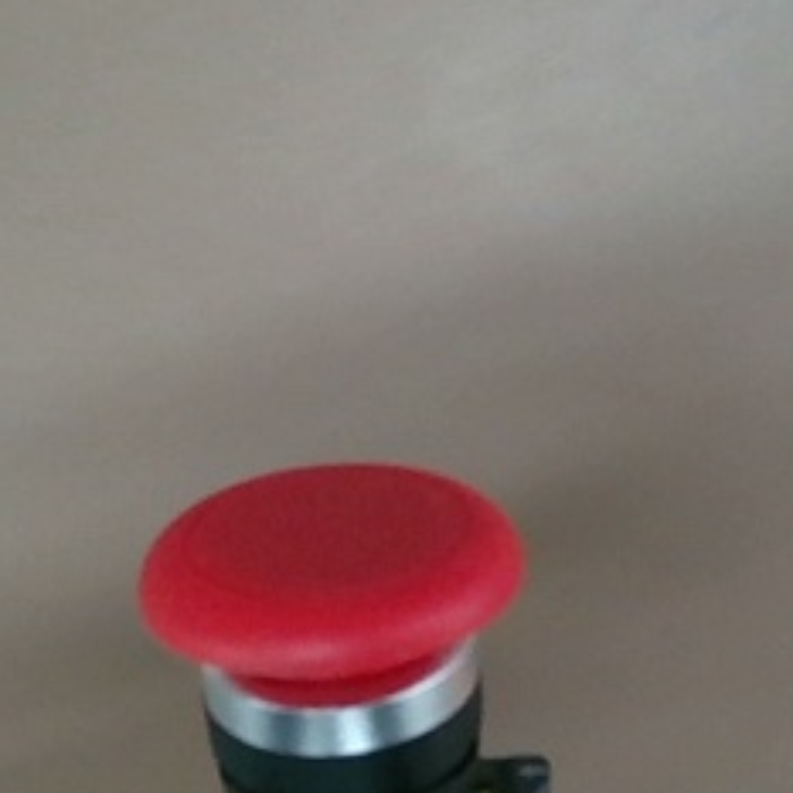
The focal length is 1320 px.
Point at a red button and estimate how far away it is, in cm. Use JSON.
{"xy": [328, 583], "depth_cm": 12.8}
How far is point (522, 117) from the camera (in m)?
0.431
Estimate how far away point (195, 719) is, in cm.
48.6
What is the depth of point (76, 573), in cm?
47.6
